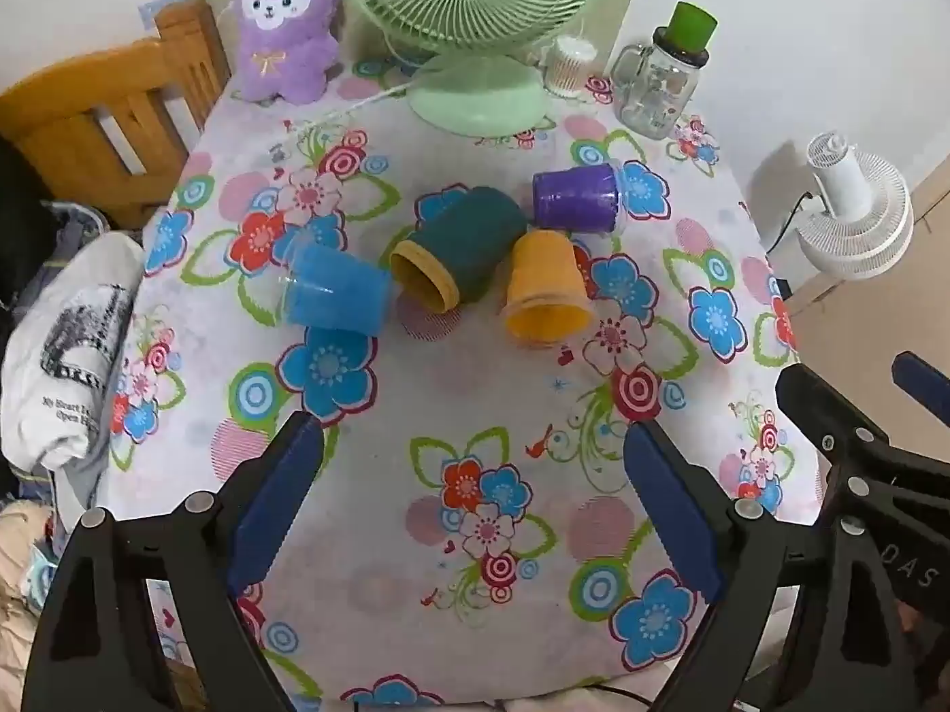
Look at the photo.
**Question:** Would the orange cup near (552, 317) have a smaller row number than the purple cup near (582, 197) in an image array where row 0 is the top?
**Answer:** no

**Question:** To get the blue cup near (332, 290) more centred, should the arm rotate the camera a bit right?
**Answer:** no

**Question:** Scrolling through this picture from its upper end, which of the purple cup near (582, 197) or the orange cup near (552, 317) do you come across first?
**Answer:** the purple cup

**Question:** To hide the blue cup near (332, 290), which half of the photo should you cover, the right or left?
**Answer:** left

